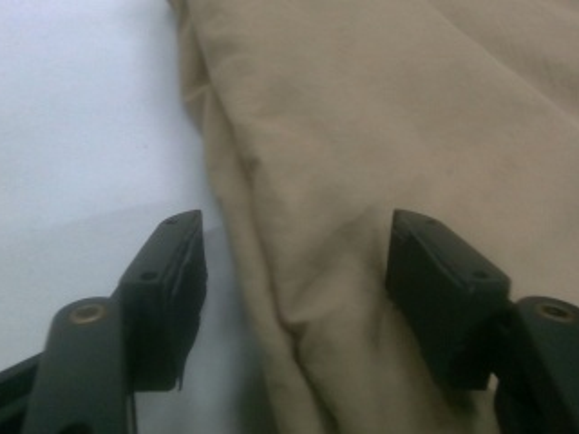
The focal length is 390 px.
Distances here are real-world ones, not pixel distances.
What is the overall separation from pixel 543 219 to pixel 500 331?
6.8 cm

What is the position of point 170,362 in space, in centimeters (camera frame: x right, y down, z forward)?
(-2.1, 2.6, 6.7)

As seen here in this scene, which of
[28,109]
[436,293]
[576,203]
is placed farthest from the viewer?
[576,203]

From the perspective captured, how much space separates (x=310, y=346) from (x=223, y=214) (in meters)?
0.04

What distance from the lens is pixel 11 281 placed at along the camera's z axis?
91mm

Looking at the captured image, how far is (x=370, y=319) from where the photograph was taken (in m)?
0.09

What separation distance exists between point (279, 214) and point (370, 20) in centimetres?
8.2

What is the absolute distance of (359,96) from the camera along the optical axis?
118 mm

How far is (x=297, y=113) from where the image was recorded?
10.7 centimetres

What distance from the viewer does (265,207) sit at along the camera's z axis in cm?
9.6

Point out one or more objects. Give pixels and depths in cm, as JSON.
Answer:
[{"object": "tan cloth", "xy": [436, 118], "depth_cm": 12.8}]

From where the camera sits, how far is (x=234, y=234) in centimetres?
9.6

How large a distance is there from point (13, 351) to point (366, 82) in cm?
12.0

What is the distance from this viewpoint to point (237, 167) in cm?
10.2

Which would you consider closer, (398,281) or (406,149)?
(398,281)

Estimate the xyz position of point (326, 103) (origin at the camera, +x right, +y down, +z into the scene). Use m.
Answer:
(0.010, -0.032, 0.112)

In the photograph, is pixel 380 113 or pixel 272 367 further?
pixel 380 113

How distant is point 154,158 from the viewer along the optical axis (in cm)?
11.5
